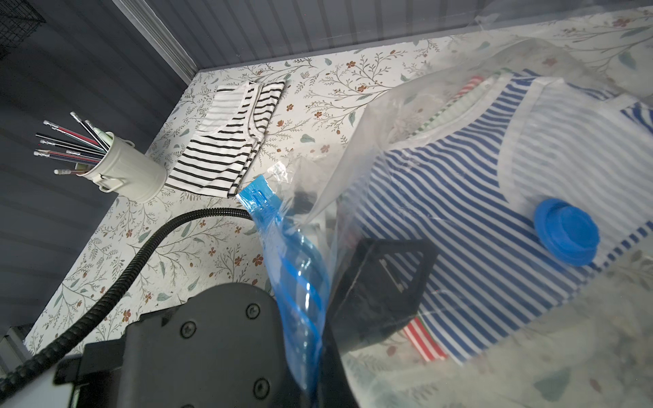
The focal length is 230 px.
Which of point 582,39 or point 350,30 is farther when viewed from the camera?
point 350,30

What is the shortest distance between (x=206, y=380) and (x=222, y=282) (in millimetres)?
293

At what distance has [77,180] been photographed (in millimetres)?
524

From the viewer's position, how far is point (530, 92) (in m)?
0.248

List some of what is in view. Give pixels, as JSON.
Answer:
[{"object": "round blue valve cap", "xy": [565, 232]}, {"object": "clear vacuum bag", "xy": [388, 116]}]

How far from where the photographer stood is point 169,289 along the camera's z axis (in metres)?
0.378

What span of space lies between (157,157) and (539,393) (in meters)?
0.732

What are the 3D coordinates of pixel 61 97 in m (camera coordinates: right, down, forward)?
(-0.555, -0.209, 0.496)

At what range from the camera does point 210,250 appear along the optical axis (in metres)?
0.384

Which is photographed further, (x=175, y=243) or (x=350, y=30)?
(x=350, y=30)

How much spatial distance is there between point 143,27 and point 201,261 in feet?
2.089

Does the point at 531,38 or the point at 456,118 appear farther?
the point at 531,38

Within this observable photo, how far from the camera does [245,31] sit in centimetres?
56.4

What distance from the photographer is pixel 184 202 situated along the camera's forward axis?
456 millimetres

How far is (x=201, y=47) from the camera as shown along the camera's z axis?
656mm

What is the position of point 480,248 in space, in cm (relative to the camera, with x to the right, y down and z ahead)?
(15.2, 4.2, 21.2)

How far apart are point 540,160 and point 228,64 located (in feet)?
2.475

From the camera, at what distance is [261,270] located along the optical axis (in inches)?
13.19
